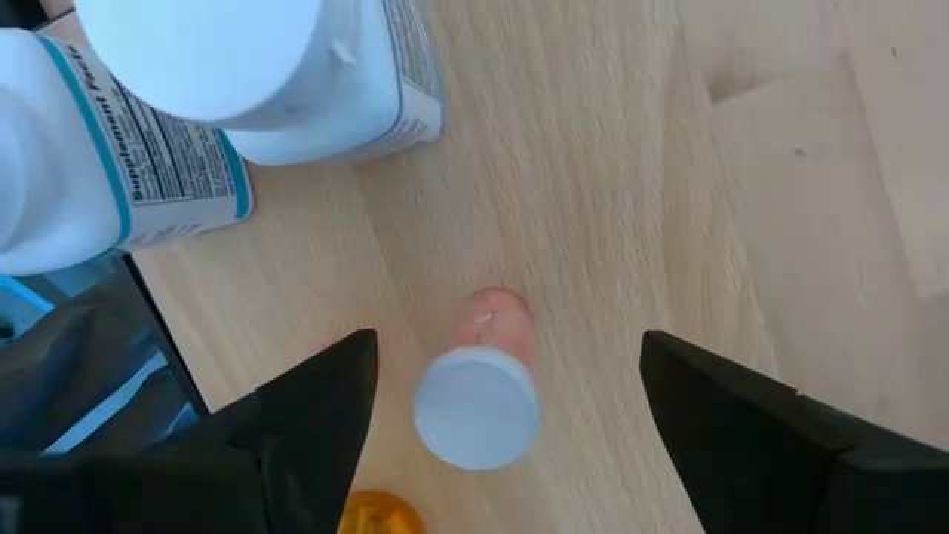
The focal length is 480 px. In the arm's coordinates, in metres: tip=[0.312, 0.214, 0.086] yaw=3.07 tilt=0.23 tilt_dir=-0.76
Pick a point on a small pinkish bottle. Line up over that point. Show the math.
Small pinkish bottle: at (476, 395)
Where the gripper would land: (517, 346)
Error right in the image ~ -0.008 m
Error up in the image ~ -0.007 m
Image right, in the arm's axes = (cos(yaw), sin(yaw)) = (cos(3.07), sin(3.07)) = (-0.997, 0.072)
Image up, in the arm's axes = (-sin(yaw), cos(yaw)) = (-0.072, -0.997)
Move = error right * image right + error up * image up = -0.008 * (-0.997, 0.072) + (-0.007) * (-0.072, -0.997) = (0.008, 0.006) m
New position = tip + move = (0.312, 0.214) + (0.008, 0.006) = (0.320, 0.220) m
Distance to move = sqrt(0.008**2 + 0.006**2) = 0.010 m
Lined up already (within 0.02 m)? 0.010 < 0.02, so yes
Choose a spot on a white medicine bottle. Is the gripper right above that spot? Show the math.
White medicine bottle: at (301, 73)
Where the gripper would land: (517, 346)
Error right in the image ~ -0.030 m
Error up in the image ~ 0.053 m
Image right, in the arm's axes = (cos(yaw), sin(yaw)) = (cos(3.07), sin(3.07)) = (-0.997, 0.072)
Image up, in the arm's axes = (-sin(yaw), cos(yaw)) = (-0.072, -0.997)
Move = error right * image right + error up * image up = -0.030 * (-0.997, 0.072) + 0.053 * (-0.072, -0.997) = (0.026, -0.055) m
New position = tip + move = (0.312, 0.214) + (0.026, -0.055) = (0.338, 0.159) m
Distance to move = sqrt(0.026**2 + (-0.055)**2) = 0.061 m
Lined up (within 0.02 m)? 0.061 >= 0.02, so no
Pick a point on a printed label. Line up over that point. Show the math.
Printed label: at (175, 171)
Where the gripper would land: (517, 346)
Error right in the image ~ -0.092 m
Error up in the image ~ 0.038 m
Image right, in the arm's axes = (cos(yaw), sin(yaw)) = (cos(3.07), sin(3.07)) = (-0.997, 0.072)
Image up, in the arm's axes = (-sin(yaw), cos(yaw)) = (-0.072, -0.997)
Move = error right * image right + error up * image up = -0.092 * (-0.997, 0.072) + 0.038 * (-0.072, -0.997) = (0.089, -0.045) m
New position = tip + move = (0.312, 0.214) + (0.089, -0.045) = (0.401, 0.169) m
Distance to move = sqrt(0.089**2 + (-0.045)**2) = 0.100 m
Lined up already (within 0.02 m)? 0.100 >= 0.02, so no
